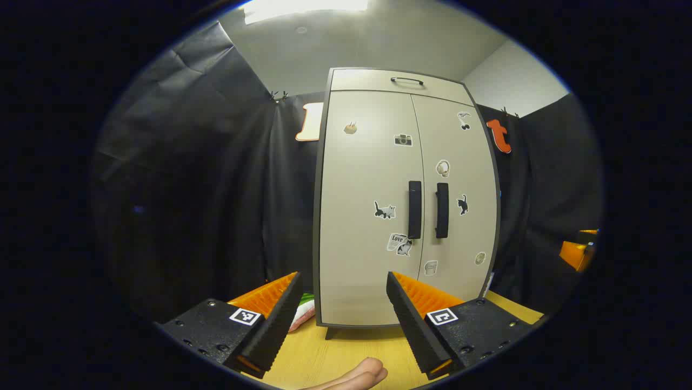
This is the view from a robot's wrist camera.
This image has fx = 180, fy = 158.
So which is further, pixel (x=283, y=266) or pixel (x=355, y=325)?
Answer: pixel (x=283, y=266)
distance from camera to pixel (x=424, y=240), in inches?
Answer: 14.7 inches
Any idea how far pixel (x=405, y=150) is from the shoe cabinet at (x=373, y=216), in inches?
Answer: 8.0 inches
Give me the range from the camera to the shoe cabinet at (x=373, y=216). Use inches.
Answer: 15.3 inches
